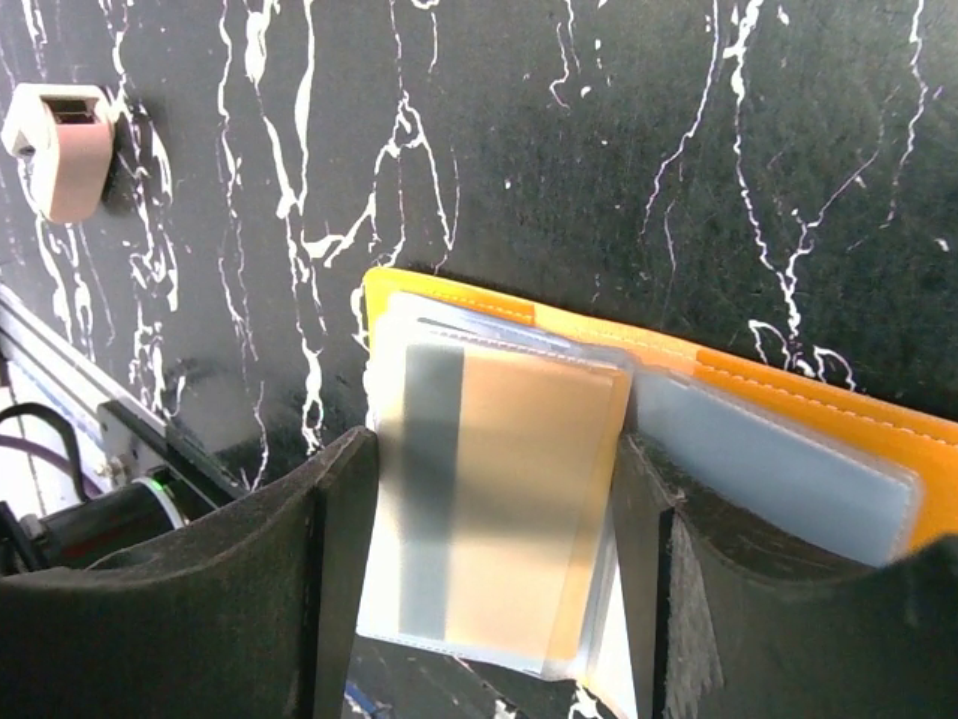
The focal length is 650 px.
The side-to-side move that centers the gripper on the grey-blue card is 0.054 m to the right.
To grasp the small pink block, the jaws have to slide left.
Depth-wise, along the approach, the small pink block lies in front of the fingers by 0.161 m.
